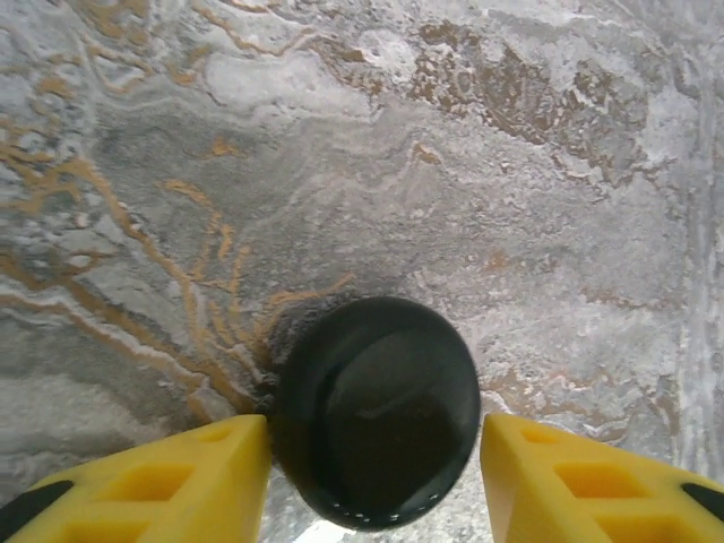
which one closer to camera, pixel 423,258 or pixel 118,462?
pixel 118,462
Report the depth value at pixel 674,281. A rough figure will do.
approximately 193 mm
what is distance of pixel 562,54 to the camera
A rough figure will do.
approximately 152 mm
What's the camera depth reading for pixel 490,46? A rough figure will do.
approximately 134 mm
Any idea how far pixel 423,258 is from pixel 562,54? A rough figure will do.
approximately 95 mm
